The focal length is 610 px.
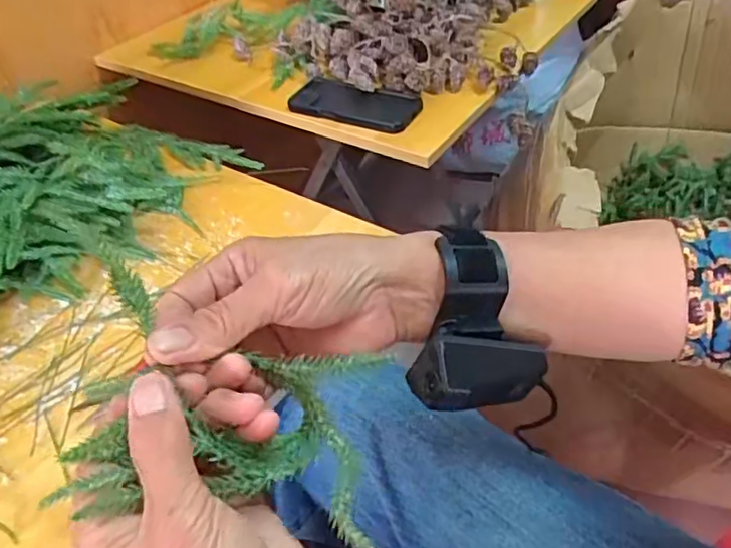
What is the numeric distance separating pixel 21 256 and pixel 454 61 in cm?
55.2

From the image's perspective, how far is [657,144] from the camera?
4.008ft

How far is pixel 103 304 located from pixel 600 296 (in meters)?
0.434

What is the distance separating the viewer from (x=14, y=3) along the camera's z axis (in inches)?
33.73

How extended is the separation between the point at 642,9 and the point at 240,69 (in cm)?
69.6

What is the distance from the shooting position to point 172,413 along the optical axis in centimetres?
25.9

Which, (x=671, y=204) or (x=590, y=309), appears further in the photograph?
(x=671, y=204)

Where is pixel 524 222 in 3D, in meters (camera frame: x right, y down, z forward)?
(0.212, -0.069, 0.803)

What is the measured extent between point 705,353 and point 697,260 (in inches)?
2.16

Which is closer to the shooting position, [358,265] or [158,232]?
[358,265]

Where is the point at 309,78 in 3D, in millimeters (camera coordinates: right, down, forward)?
(-73, -256, 809)

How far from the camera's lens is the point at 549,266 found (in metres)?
0.321

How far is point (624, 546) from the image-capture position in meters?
0.409

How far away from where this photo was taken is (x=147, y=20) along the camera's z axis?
1078 millimetres

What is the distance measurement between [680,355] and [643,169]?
1.005 meters

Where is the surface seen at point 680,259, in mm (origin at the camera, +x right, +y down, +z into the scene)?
(170, -8, 323)

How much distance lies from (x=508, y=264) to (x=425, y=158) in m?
0.399

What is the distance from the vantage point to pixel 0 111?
0.687 meters

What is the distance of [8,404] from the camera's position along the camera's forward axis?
0.490 m

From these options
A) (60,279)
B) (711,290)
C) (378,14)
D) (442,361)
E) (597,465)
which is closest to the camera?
(442,361)

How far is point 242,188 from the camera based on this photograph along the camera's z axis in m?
0.675

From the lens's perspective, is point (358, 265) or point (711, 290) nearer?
point (358, 265)

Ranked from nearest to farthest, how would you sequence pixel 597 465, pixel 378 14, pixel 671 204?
pixel 597 465 → pixel 378 14 → pixel 671 204
